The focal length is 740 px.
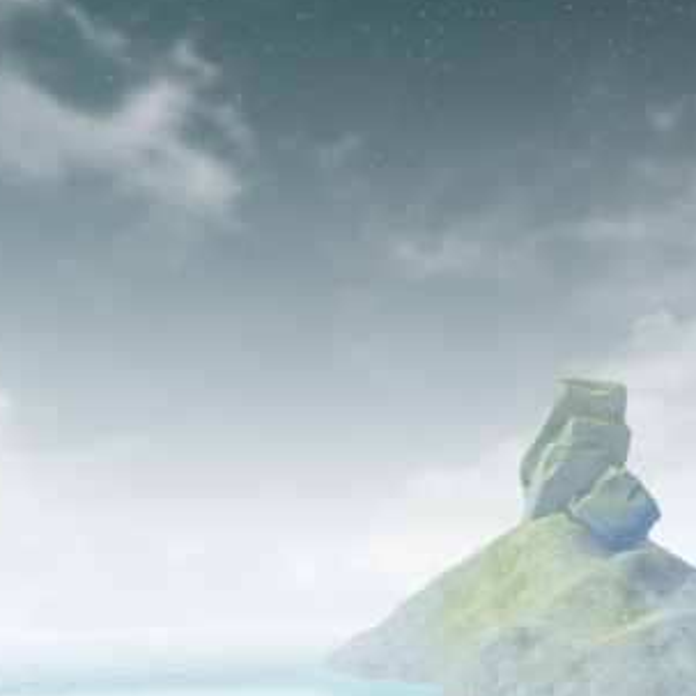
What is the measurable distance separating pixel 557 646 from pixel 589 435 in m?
33.0

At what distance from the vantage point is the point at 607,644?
33.6 m

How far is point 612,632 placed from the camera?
3497 cm

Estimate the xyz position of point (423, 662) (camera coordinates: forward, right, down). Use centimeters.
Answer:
(5159, 565, 2348)

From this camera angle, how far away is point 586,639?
35.1m

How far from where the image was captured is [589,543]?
55151 mm

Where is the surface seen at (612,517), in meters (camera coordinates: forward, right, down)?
(57.19, 21.32, 14.07)

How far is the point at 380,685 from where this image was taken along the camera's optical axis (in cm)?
5105

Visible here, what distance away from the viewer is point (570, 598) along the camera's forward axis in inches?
1580

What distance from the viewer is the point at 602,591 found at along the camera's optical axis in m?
39.4

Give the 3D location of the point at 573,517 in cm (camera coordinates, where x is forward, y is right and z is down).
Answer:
(5863, 1861, 1440)

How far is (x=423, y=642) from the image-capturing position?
182 feet

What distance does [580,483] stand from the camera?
2464 inches
